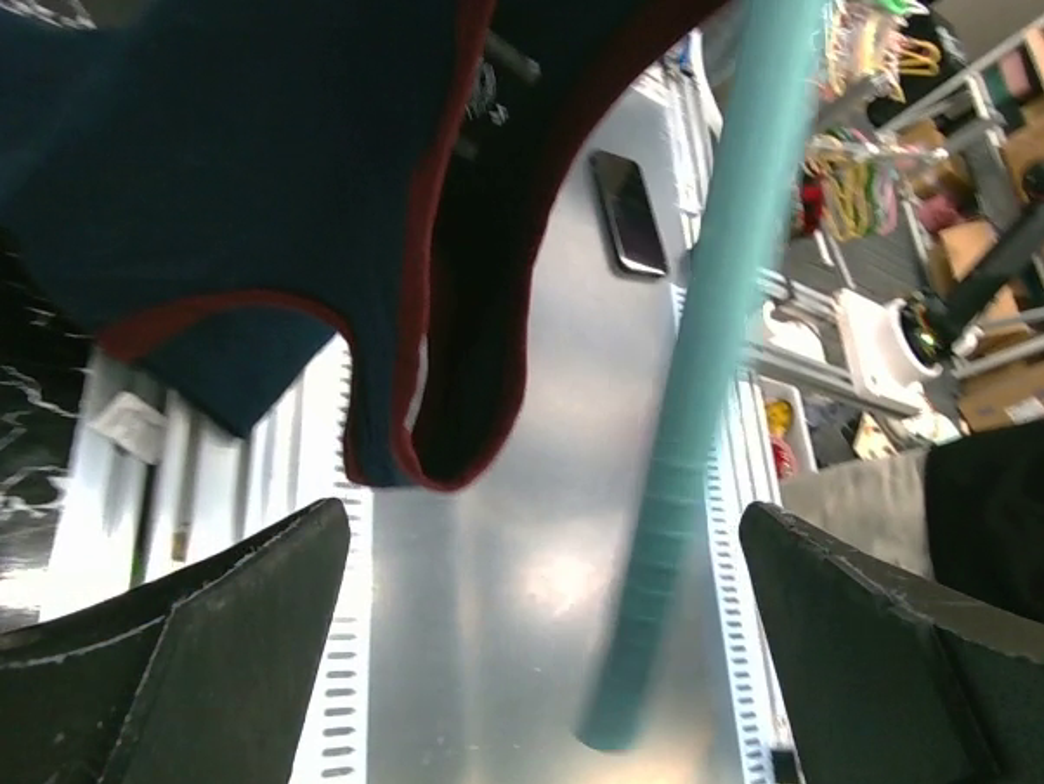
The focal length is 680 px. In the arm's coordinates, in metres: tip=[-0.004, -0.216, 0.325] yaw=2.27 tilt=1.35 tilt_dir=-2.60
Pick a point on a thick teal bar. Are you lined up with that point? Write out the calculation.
Thick teal bar: at (772, 99)
Spot straight below the gripper: (231, 646)
Offset right in the image: about -0.023 m (measured in the arm's xy plane; from this camera angle, the point appears right of the landing spot)
Offset up in the image: about 0.031 m
Image right, in the arm's axes = (cos(yaw), sin(yaw)) = (cos(2.27), sin(2.27)) = (-0.644, 0.765)
Image up, in the arm's axes = (-sin(yaw), cos(yaw)) = (-0.765, -0.644)
Move = offset right * image right + offset up * image up = -0.023 * (-0.644, 0.765) + 0.031 * (-0.765, -0.644) = (-0.009, -0.038) m
Target = tip + move = (-0.004, -0.216) + (-0.009, -0.038) = (-0.013, -0.254) m
Length of the move = sqrt((-0.009)^2 + (-0.038)^2) = 0.039 m
Lined up (within 0.02 m)? 0.039 >= 0.02, so no
